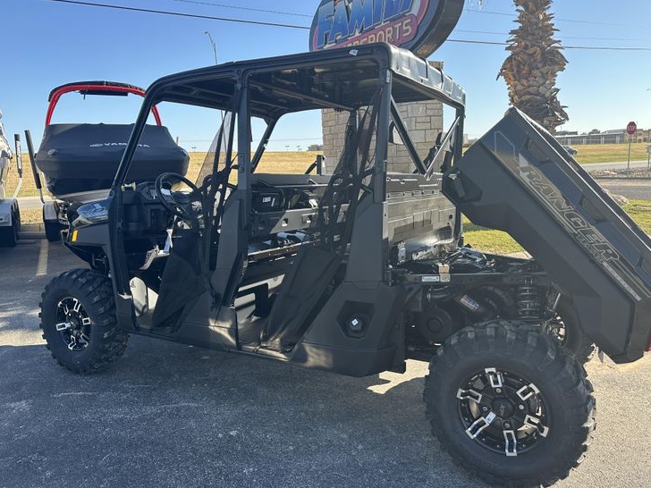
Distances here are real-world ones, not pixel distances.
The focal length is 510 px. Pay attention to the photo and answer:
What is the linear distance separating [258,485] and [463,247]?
8.28ft

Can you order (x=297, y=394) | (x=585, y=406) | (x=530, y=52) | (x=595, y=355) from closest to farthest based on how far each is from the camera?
(x=585, y=406) → (x=297, y=394) → (x=595, y=355) → (x=530, y=52)

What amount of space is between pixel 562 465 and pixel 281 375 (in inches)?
90.1

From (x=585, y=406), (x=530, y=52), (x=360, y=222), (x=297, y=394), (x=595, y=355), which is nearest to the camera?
(x=585, y=406)

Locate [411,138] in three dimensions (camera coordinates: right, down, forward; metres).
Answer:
(0.67, -0.81, 3.94)

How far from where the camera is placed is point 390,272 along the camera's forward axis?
299cm

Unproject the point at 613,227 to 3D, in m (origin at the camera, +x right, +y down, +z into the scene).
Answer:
(1.45, -0.08, 2.52)

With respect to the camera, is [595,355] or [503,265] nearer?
[503,265]

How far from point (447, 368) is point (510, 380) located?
1.09ft

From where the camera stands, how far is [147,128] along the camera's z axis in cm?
939

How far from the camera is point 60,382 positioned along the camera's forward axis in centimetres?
424

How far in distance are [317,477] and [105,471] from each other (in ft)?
4.00

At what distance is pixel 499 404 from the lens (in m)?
2.71

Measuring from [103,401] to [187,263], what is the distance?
4.06 feet

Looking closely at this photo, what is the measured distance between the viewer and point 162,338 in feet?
12.9

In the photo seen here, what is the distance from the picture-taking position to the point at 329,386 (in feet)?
13.1

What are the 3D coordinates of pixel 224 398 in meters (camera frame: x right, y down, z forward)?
(-0.77, 1.17, 3.85)

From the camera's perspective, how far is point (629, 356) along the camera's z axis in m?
2.54

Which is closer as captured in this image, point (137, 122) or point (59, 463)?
point (59, 463)

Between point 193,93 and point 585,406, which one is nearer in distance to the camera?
point 585,406

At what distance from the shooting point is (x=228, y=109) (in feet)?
11.8

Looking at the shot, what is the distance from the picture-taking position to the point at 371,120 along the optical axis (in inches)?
124

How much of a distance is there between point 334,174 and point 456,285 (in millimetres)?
1082
